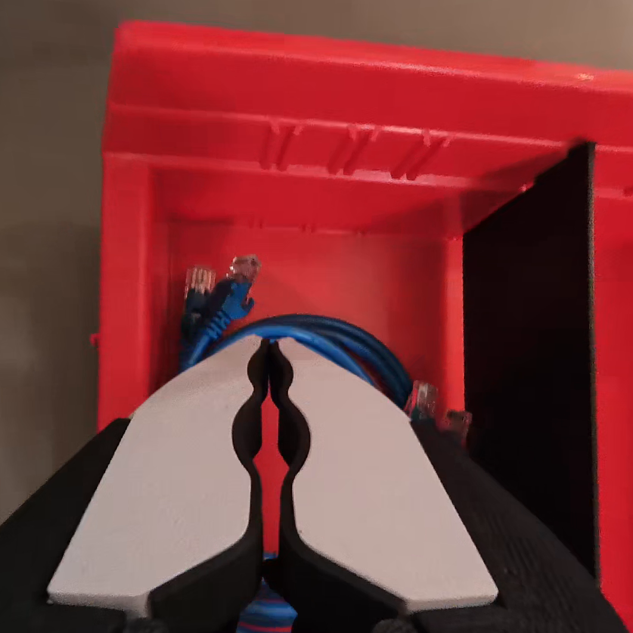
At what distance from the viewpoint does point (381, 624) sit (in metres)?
0.058

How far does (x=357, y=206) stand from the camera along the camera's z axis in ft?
0.655

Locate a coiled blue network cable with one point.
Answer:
[351,339]

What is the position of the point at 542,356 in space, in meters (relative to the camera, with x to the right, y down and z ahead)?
(0.077, 0.015, 0.174)

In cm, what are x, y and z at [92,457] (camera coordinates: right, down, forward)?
(-4.1, 2.6, 8.1)

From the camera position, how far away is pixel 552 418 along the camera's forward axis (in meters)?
0.166

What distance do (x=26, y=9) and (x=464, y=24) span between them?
0.648 feet

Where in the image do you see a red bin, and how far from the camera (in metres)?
(382, 73), 0.130 metres

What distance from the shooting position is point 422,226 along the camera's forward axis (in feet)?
0.729

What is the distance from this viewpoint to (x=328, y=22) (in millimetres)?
239

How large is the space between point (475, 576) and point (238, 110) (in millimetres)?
128

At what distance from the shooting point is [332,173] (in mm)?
174

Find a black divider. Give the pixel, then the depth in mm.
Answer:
[531, 357], 179 mm

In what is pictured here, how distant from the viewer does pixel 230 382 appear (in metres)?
0.104

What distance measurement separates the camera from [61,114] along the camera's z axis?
0.678 ft

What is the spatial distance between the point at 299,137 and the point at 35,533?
0.127 m
